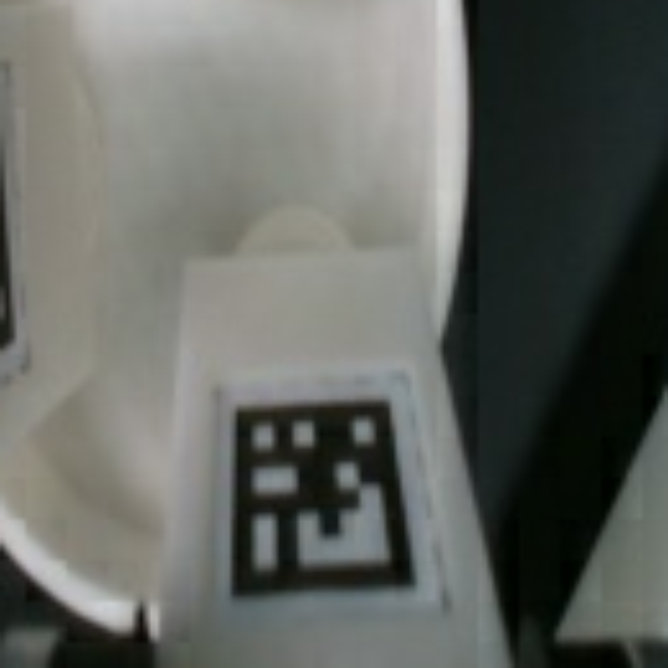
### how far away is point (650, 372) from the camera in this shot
Around 18.2 cm

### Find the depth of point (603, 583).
Around 18.0 cm

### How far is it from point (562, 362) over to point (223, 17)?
Around 8.4 cm

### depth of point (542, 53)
Around 17.1 cm

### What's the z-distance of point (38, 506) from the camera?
Around 16.0 cm

